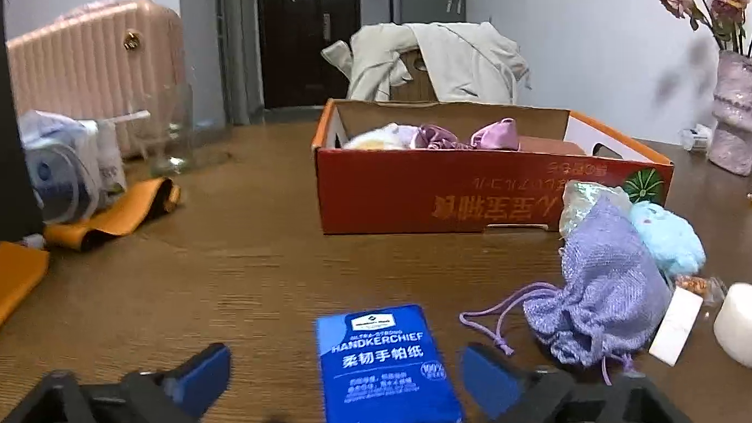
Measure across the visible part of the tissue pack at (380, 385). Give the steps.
True size ≈ 5.3 cm
Endpoints: (322, 394), (448, 376)
Apparent size = sqrt((448 - 322)^2 + (394 - 376)^2) = 127 px
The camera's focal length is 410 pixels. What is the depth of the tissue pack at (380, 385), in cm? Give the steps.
Distance from the camera = focal length * true size / apparent size = 410 * 5.3 / 127 = 17.1 cm
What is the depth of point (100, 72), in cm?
46.8
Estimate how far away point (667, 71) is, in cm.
79.2
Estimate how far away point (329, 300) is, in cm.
25.6
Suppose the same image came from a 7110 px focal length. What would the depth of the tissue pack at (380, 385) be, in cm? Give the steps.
Distance from the camera = focal length * true size / apparent size = 7110 * 5.3 / 127 = 296.7 cm
